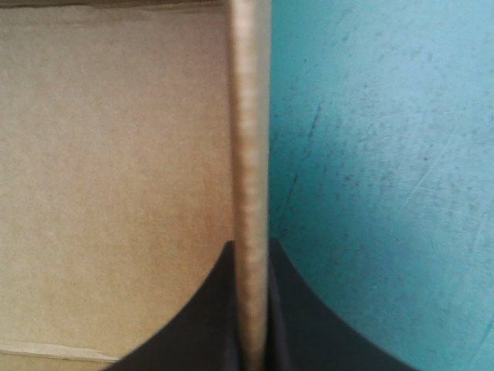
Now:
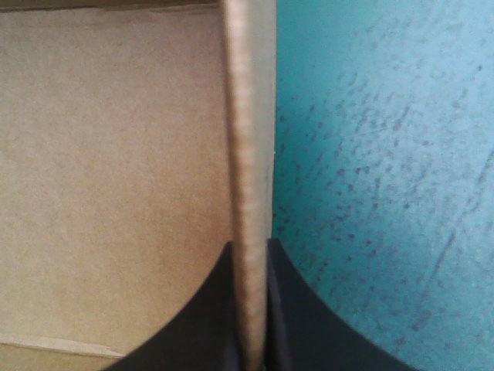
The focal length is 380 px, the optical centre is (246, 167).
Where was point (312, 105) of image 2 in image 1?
hidden
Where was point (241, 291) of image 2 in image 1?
on the gripper
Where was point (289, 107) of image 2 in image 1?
hidden
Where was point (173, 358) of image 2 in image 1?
on the gripper
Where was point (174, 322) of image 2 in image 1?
on the gripper
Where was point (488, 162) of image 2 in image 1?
[314, 121]
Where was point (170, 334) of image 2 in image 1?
on the gripper
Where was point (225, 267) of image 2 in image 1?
on the gripper
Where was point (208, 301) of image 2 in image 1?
on the gripper
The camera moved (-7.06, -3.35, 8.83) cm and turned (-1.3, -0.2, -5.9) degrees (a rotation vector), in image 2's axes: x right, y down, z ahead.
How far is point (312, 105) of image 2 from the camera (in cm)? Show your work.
Match in image 1: hidden, so can't triangulate
Estimated depth: about 23.5 cm
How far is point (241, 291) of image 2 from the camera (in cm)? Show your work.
Match in image 1: it moves with the camera, so can't triangulate
Estimated depth: about 8.8 cm
